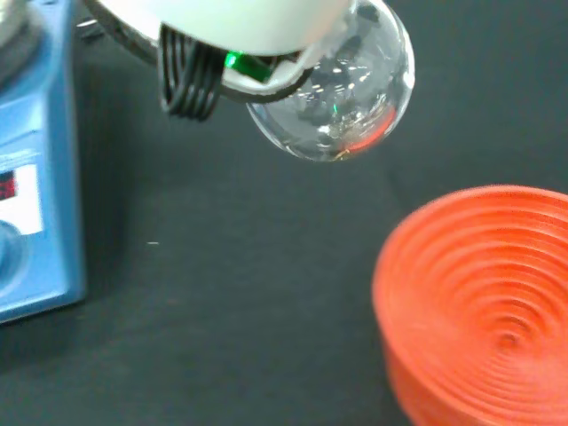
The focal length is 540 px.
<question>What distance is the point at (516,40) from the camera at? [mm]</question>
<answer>about 362 millimeters</answer>
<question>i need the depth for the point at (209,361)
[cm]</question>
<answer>about 24.7 centimeters</answer>
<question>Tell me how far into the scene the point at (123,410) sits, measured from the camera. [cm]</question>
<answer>about 23.9 centimeters</answer>
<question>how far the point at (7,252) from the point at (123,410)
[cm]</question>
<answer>about 9.5 centimeters</answer>
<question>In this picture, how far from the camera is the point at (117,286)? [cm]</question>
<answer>about 28.6 centimeters</answer>
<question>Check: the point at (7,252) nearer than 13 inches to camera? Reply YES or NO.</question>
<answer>YES</answer>
